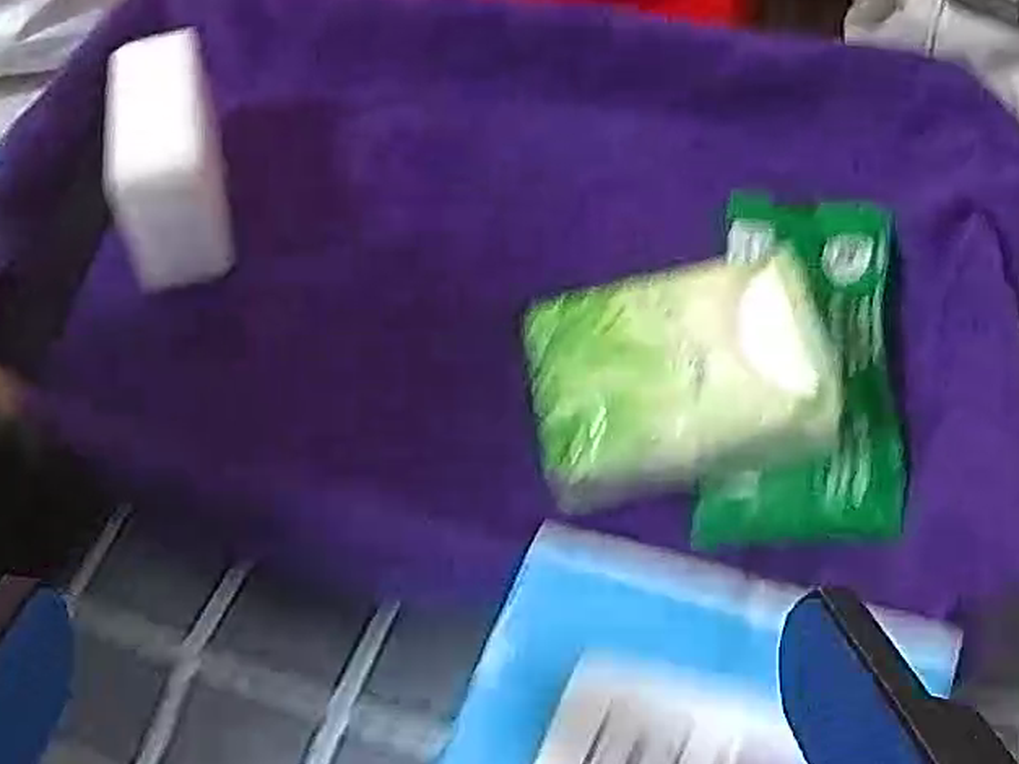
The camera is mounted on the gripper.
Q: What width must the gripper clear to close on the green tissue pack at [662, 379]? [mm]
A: 76 millimetres
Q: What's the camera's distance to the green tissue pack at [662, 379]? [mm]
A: 239 millimetres
